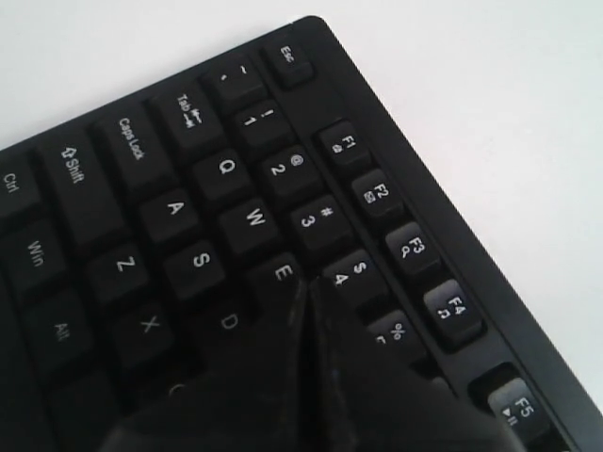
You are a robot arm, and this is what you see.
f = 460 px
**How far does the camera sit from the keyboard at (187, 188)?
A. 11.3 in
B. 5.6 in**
B

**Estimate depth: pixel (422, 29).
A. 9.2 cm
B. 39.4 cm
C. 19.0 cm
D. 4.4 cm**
C

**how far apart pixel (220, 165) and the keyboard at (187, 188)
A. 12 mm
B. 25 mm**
A

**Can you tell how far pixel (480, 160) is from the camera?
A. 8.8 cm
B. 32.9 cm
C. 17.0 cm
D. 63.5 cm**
C

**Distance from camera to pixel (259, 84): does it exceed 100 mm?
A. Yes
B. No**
A

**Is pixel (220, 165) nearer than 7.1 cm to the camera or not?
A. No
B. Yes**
A

